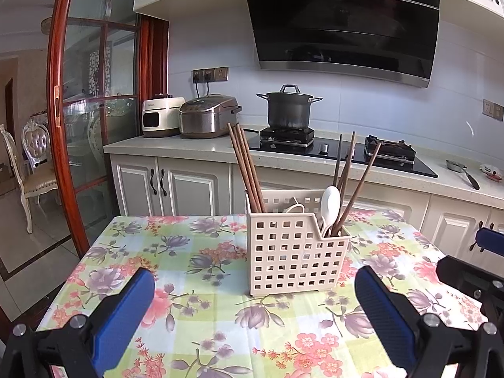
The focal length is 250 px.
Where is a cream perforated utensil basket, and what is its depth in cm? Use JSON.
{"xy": [290, 258], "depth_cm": 33.0}
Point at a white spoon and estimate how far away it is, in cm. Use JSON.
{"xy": [331, 200], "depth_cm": 34.6}
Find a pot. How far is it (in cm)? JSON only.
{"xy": [290, 109], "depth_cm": 96.0}
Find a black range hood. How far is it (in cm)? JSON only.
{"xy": [335, 13], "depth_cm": 80.8}
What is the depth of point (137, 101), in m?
1.452
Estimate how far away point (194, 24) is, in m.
1.270
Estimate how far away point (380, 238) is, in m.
0.520
